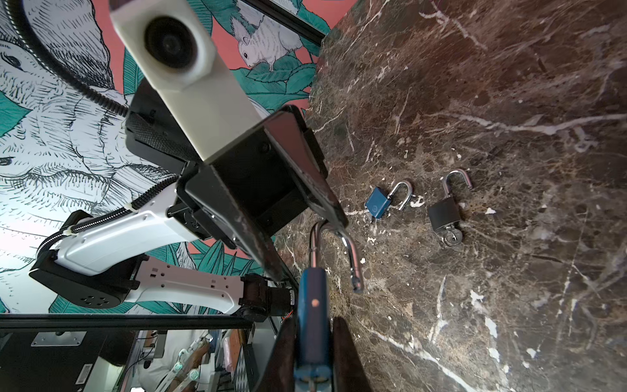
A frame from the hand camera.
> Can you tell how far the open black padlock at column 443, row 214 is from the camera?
That's 248 mm.
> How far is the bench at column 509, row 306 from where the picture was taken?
190 mm from the camera.
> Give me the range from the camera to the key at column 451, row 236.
It's about 240 mm away.
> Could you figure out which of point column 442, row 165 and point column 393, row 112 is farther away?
Point column 393, row 112 is more distant.
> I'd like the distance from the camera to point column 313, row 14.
716 mm or so.
